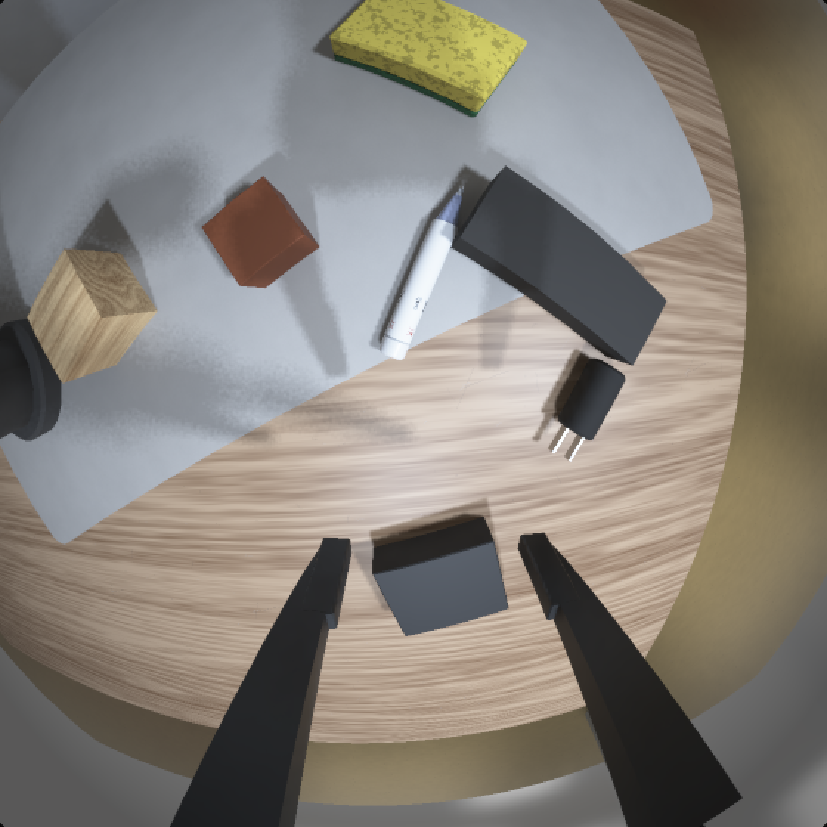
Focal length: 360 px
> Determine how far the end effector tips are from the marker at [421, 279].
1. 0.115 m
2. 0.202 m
1.
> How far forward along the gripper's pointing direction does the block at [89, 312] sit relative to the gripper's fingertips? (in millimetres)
22 mm.
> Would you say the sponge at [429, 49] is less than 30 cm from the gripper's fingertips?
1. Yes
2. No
1.
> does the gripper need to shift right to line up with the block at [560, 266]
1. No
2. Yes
2.
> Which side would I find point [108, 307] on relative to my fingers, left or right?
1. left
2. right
1.
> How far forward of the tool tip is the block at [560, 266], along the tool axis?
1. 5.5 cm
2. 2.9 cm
1.
